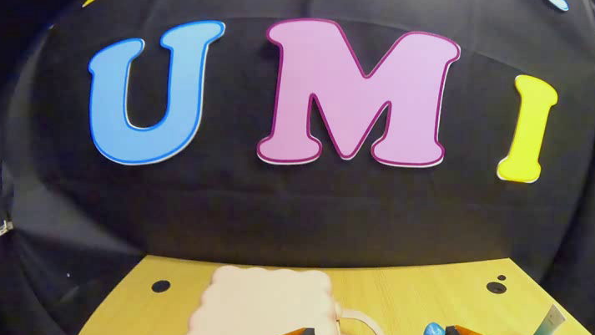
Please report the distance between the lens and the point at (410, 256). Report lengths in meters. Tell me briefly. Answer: It's 0.612 metres away.
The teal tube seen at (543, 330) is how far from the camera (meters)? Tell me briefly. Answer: It's about 0.231 metres away.
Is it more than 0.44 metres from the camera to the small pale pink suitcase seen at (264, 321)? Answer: No
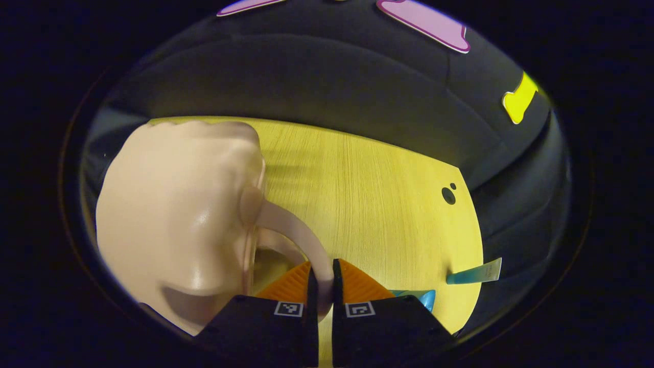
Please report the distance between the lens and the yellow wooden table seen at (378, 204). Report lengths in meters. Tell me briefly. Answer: It's 0.300 metres away.
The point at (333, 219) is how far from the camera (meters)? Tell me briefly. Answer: It's about 0.266 metres away.
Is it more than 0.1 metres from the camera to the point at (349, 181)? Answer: Yes
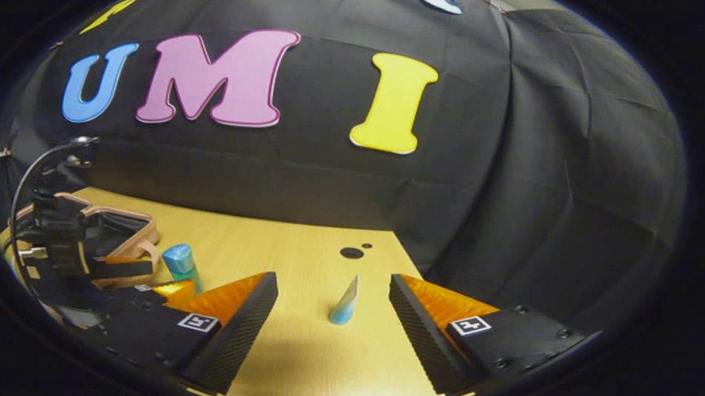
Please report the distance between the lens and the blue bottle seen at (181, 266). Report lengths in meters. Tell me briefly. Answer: It's 0.205 metres away.
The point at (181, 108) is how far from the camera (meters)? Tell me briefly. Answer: It's about 0.351 metres away.
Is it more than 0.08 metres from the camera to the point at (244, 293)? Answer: Yes
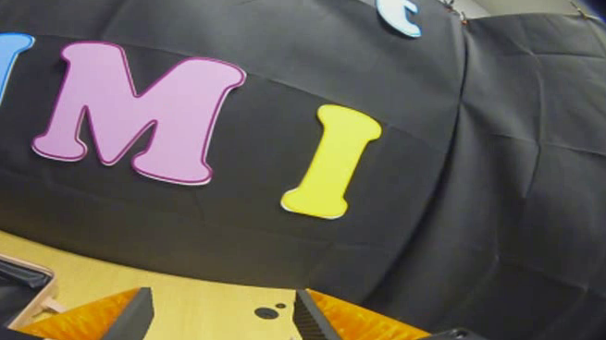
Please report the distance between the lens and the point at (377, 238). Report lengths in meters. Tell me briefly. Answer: It's 0.744 metres away.
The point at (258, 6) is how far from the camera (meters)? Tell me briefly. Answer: It's about 0.470 metres away.
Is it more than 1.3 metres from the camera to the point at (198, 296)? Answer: No
